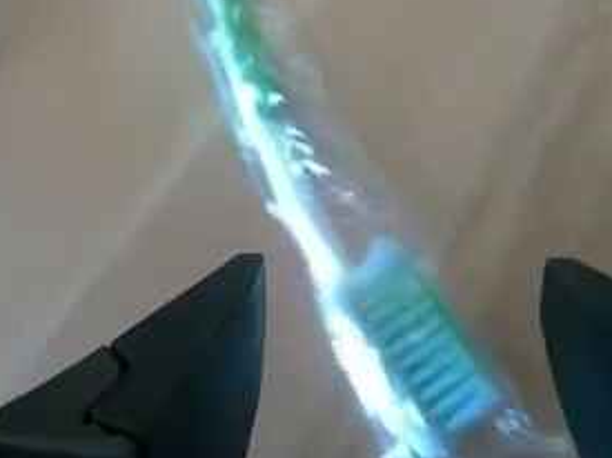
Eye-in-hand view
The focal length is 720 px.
What's the camera's distance to the spot at x=208, y=198?
13.8 centimeters
What's the depth to the spot at x=254, y=156?
14.0 centimeters
Depth of the spot at x=201, y=205 from the viewer?
13.7 centimeters
